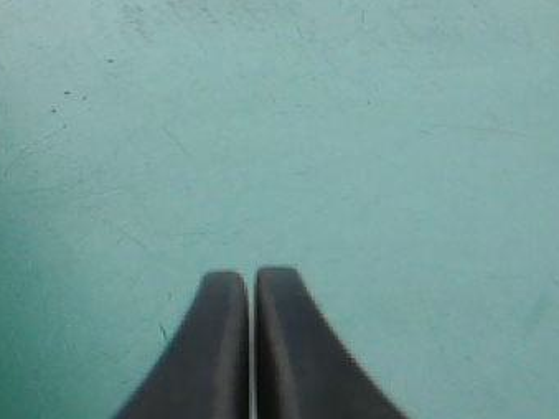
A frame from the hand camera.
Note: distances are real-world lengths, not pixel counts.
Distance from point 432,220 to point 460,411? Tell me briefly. The distance from point 460,411 to point 432,220 is 8.3 centimeters.
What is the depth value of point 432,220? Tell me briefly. By my estimate, point 432,220 is 35.9 centimeters from the camera.
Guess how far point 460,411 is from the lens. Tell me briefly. The camera sees point 460,411 at a depth of 31.2 centimeters.
